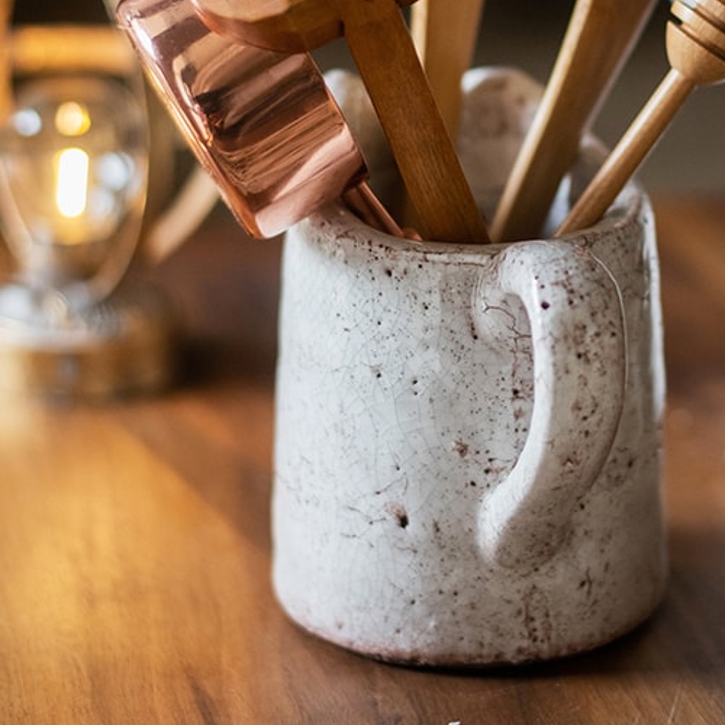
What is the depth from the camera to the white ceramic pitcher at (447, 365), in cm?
70.4
